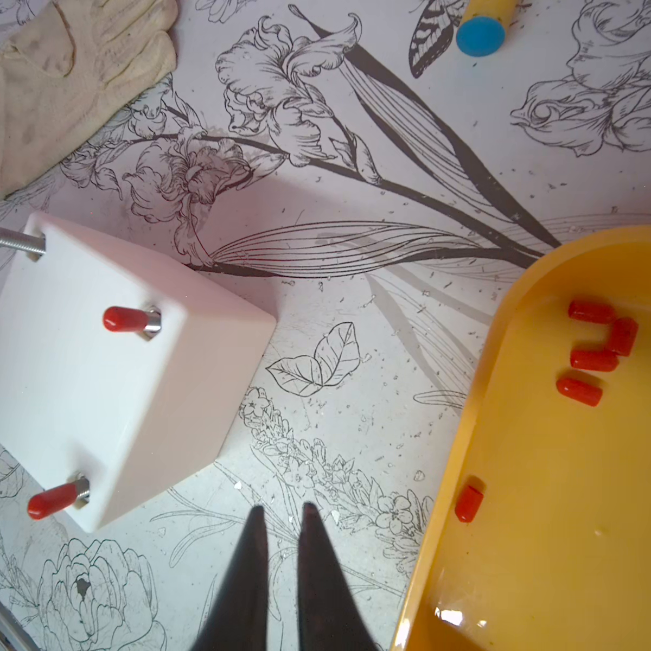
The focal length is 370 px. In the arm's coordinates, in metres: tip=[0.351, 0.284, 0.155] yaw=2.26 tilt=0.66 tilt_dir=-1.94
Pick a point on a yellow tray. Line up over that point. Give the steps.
Yellow tray: at (634, 538)
Where the gripper would land: (364, 430)
Error right in the image ≈ 0.130 m
Error up in the image ≈ -0.040 m
Image right, in the arm's axes = (cos(yaw), sin(yaw)) = (cos(2.26), sin(2.26)) = (-0.636, 0.772)
Image up, in the arm's axes = (-sin(yaw), cos(yaw)) = (-0.772, -0.636)
Move = error right × image right + error up × image up = 0.130 × (-0.636, 0.772) + (-0.040) × (-0.772, -0.636) = (-0.052, 0.126) m
Target = tip + move = (0.351, 0.284) + (-0.052, 0.126) = (0.299, 0.410) m
Distance to move = √((-0.052)² + 0.126²) = 0.136 m
Lined up to begin with (within 0.02 m)? 0.136 ≥ 0.02, so no
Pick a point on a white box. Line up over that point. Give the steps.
White box: at (117, 408)
Where the gripper would land: (364, 430)
Error right in the image ≈ -0.089 m
Error up in the image ≈ 0.021 m
Image right, in the arm's axes = (cos(yaw), sin(yaw)) = (cos(2.26), sin(2.26)) = (-0.636, 0.772)
Image up, in the arm's axes = (-sin(yaw), cos(yaw)) = (-0.772, -0.636)
Move = error right × image right + error up × image up = -0.089 × (-0.636, 0.772) + 0.021 × (-0.772, -0.636) = (0.040, -0.082) m
Target = tip + move = (0.351, 0.284) + (0.040, -0.082) = (0.391, 0.202) m
Distance to move = √(0.040² + (-0.082)²) = 0.091 m
Lined up to begin with (within 0.02 m)? 0.091 ≥ 0.02, so no
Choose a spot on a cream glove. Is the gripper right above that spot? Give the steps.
Cream glove: at (92, 50)
Where the gripper would land: (364, 430)
Error right in the image ≈ -0.224 m
Error up in the image ≈ 0.288 m
Image right, in the arm's axes = (cos(yaw), sin(yaw)) = (cos(2.26), sin(2.26)) = (-0.636, 0.772)
Image up, in the arm's axes = (-sin(yaw), cos(yaw)) = (-0.772, -0.636)
Move = error right × image right + error up × image up = -0.224 × (-0.636, 0.772) + 0.288 × (-0.772, -0.636) = (-0.080, -0.356) m
Target = tip + move = (0.351, 0.284) + (-0.080, -0.356) = (0.271, -0.072) m
Distance to move = √((-0.080)² + (-0.356)²) = 0.365 m
Lined up (within 0.02 m)? 0.365 ≥ 0.02, so no
